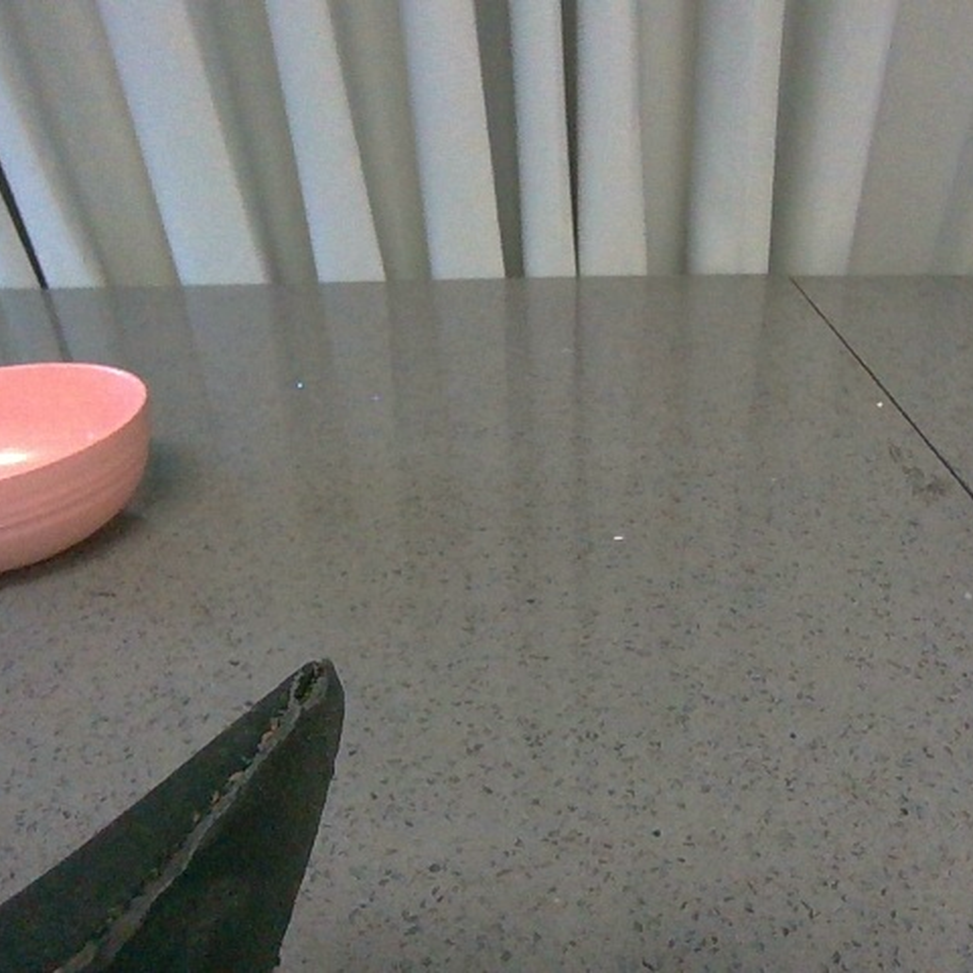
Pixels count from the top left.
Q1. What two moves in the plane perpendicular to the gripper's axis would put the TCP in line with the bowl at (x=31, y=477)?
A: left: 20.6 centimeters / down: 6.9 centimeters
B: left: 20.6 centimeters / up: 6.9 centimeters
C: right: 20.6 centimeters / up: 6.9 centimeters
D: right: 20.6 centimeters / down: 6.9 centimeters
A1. A: left: 20.6 centimeters / down: 6.9 centimeters

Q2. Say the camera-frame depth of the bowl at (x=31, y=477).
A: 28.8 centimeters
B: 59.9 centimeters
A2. A: 28.8 centimeters

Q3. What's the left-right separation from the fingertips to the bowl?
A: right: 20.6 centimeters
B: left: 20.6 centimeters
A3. B: left: 20.6 centimeters

